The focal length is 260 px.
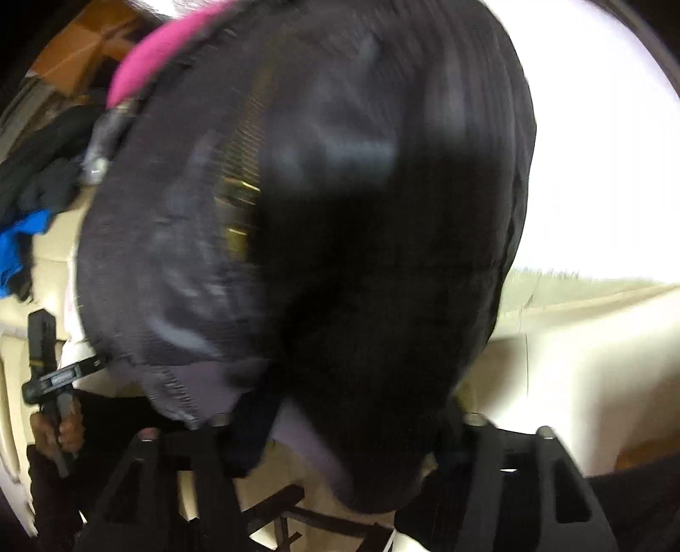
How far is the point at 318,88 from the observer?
0.203ft

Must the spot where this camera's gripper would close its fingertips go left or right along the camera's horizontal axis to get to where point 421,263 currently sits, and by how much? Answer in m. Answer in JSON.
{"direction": "right", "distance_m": 0.022}

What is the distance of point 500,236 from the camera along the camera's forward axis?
0.222 ft

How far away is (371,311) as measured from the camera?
0.271 ft

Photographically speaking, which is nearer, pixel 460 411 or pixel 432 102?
pixel 432 102

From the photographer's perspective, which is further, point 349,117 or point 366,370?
point 366,370

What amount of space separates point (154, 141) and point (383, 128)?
0.300 feet

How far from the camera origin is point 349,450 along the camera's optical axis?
3.40 inches

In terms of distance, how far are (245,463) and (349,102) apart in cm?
11.5

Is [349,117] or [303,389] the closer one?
[349,117]

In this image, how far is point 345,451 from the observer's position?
0.09 meters

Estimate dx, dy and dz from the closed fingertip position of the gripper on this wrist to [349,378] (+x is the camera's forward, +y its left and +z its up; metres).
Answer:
(-0.041, -0.001, 0.009)

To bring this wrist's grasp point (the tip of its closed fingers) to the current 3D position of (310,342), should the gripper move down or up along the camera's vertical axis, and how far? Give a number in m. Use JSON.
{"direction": "up", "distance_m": 0.021}

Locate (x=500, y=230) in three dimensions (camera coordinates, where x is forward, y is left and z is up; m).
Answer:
(0.067, -0.047, 0.020)

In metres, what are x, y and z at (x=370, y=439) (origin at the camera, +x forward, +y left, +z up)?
(0.083, -0.010, -0.050)

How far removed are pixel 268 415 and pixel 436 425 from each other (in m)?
0.06

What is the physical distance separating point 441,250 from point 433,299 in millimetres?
15

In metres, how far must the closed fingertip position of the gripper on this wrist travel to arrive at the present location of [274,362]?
0.04

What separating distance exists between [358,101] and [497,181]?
4.8cm

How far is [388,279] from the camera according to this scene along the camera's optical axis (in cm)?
7.9

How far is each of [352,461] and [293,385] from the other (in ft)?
0.12

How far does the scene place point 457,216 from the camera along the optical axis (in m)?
0.07

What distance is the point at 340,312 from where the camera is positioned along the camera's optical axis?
0.287ft

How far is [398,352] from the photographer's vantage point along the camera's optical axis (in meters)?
0.08

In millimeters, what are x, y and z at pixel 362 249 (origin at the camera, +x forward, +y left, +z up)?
(80, -6, 15)
